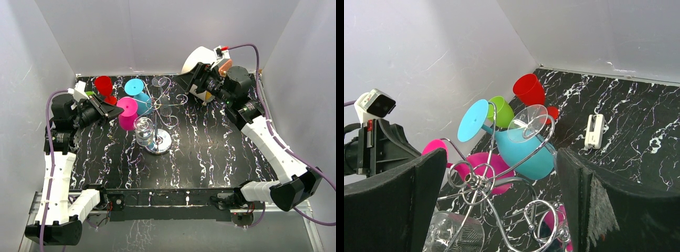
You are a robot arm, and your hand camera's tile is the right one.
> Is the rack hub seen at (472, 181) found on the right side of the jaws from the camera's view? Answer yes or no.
No
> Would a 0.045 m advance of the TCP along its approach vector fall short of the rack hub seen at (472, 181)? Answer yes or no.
No
